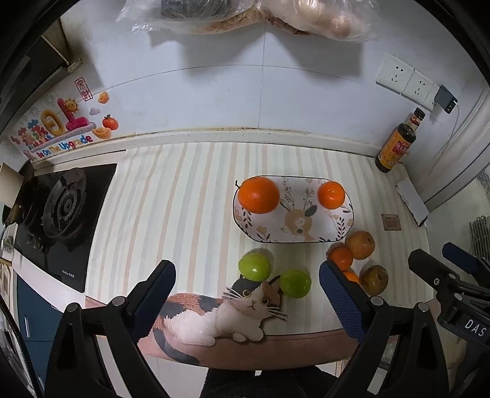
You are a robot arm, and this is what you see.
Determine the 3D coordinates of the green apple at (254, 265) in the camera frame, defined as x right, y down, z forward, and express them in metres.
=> 0.014, 0.103, 0.325
